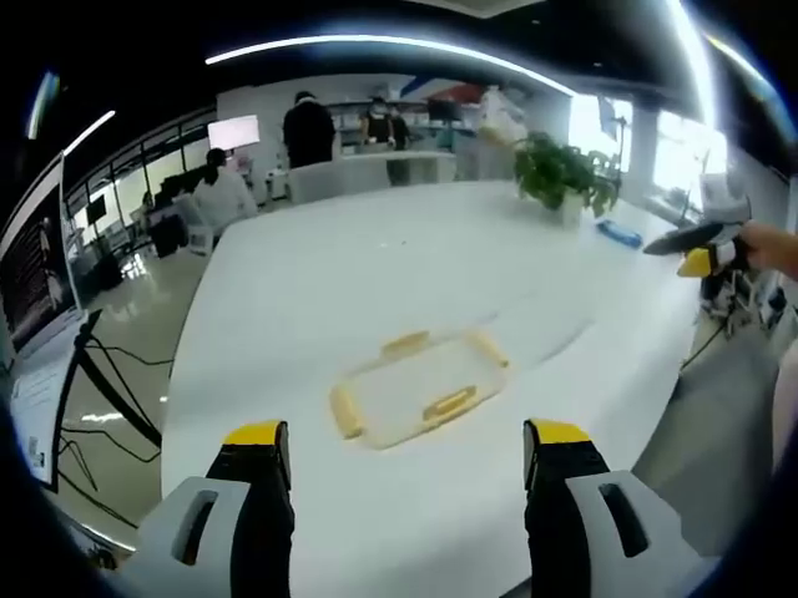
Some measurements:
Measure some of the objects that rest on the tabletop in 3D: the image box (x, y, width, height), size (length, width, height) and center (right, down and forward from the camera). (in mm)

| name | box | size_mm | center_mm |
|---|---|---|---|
| clear plastic container | [330, 330, 179, 118] | [208, 115, 29] | [27, 83, 278] |

